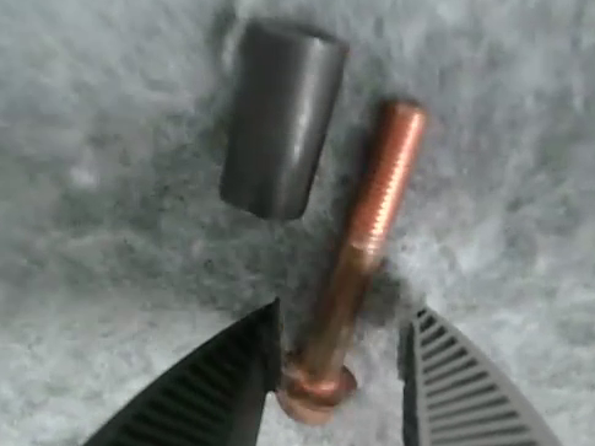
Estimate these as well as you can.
> Is the black sleeve near <282, 114> farther from the camera than the grey carpet near <70, 245>?
1) Yes
2) No
2)
> What's the depth of the copper bolt near <369, 232> in this frame?
1) 21.3 centimetres
2) 11.5 centimetres
2)
> depth from camera for the spot at pixel <548, 420>
1) 25.7 centimetres
2) 13.9 centimetres
2)
> distance from camera to the spot at pixel <264, 263>?
1) 21.4 centimetres
2) 12.5 centimetres
3) 36.5 centimetres
4) 7.3 centimetres
2)
> distance camera the spot at pixel <178, 97>
1) 21.9 centimetres
2) 84.3 centimetres
3) 43.0 centimetres
4) 11.2 centimetres
4)
> Checking: how far is the spot at pixel <47, 22> from my camera right now?
1) 5.0 centimetres
2) 3.4 centimetres
3) 7.4 centimetres
4) 10.8 centimetres
4)
